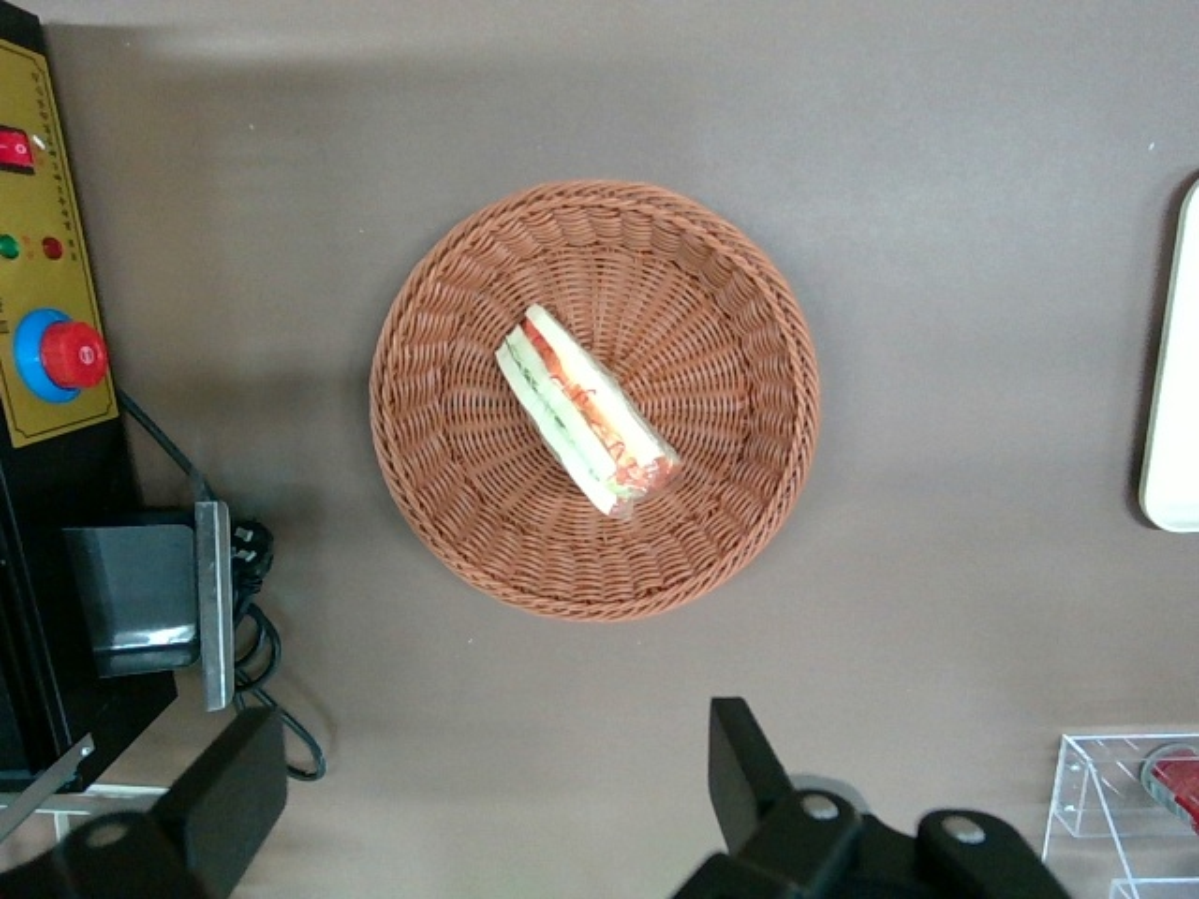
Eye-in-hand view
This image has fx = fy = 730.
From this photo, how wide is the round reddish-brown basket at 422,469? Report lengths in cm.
approximately 29.4cm
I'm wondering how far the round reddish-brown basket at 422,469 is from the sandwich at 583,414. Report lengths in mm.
approximately 142mm
